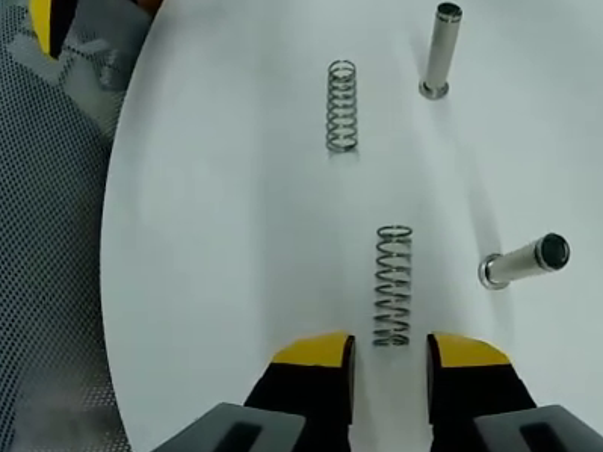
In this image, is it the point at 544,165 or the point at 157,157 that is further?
the point at 157,157

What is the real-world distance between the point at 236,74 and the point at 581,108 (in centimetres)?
22.0

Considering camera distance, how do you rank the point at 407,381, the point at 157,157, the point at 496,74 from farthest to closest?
1. the point at 157,157
2. the point at 496,74
3. the point at 407,381

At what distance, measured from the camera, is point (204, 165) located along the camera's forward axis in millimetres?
174

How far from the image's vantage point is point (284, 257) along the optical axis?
149 millimetres

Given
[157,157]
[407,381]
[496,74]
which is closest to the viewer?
[407,381]

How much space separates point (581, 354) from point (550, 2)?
26.5 centimetres

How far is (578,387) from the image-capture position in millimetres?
96

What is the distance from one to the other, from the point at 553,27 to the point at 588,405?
25.4 centimetres

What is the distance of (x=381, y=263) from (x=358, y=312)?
0.024 m

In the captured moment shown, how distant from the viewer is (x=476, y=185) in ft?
0.443

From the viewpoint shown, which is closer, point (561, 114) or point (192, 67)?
point (561, 114)

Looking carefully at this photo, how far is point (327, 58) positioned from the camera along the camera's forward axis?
6.90 inches

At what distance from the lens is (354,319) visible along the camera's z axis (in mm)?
134

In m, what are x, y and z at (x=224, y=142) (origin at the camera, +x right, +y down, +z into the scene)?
(-0.045, -0.045, 0.174)

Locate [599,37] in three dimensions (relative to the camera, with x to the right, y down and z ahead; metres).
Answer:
(0.224, -0.149, 0.135)

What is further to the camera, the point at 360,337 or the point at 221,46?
the point at 221,46

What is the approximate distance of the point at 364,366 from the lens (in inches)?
5.03

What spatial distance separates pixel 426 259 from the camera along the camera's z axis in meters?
0.133

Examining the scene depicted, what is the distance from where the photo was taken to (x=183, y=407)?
14.2cm

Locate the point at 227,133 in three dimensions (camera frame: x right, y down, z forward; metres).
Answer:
(-0.044, -0.051, 0.176)

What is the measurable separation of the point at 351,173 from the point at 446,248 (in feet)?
0.189

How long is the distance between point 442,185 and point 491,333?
7.4 cm
